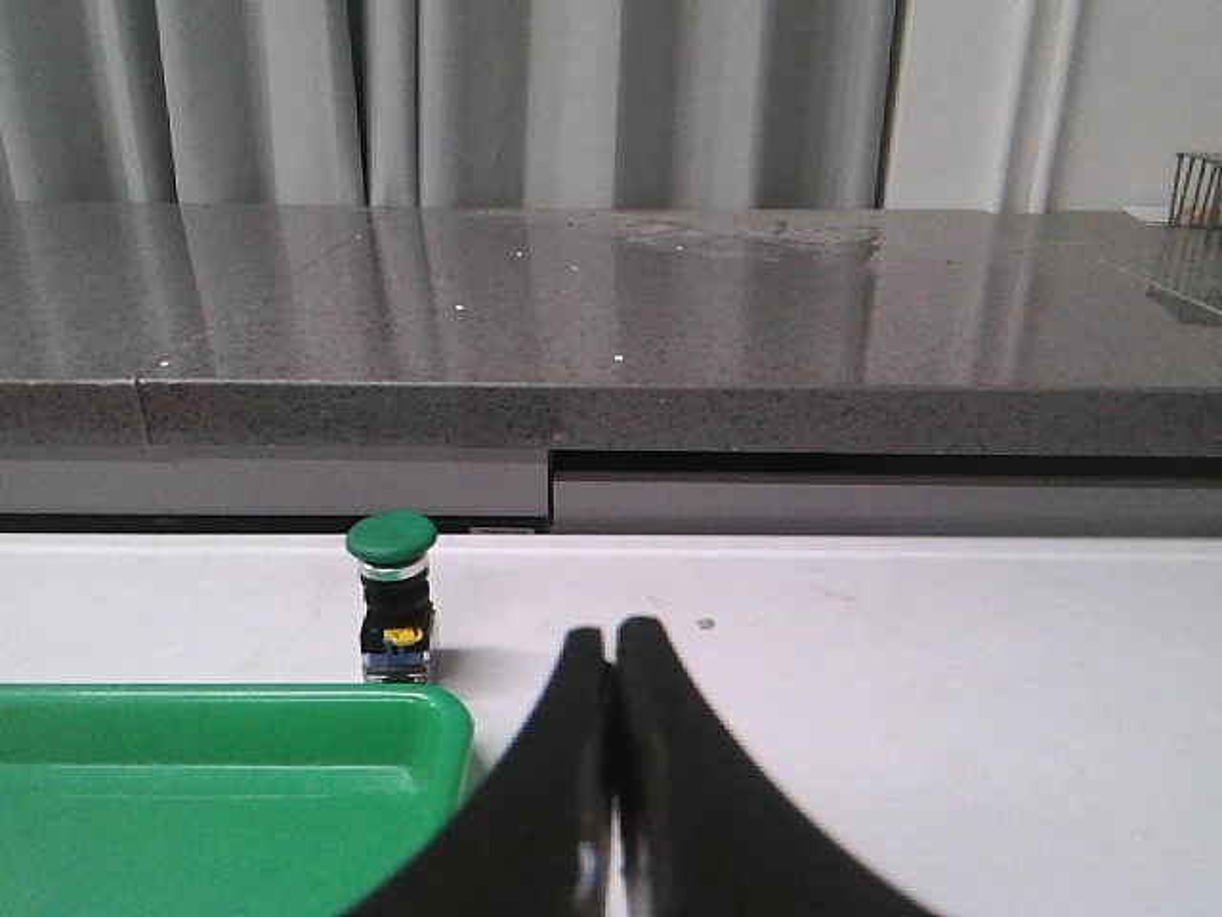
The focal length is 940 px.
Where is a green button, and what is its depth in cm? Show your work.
Location: (388, 539)
Edges: (346, 539), (436, 539)
Apparent span = 436 - 346 = 90 px
Actual span ≈ 3.7 cm
Depth = focal length * actual span / apparent span = 940 * 3.7 / 90 = 38.6 cm
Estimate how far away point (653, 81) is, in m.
1.074
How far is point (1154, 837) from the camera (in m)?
0.354
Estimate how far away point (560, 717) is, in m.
0.089
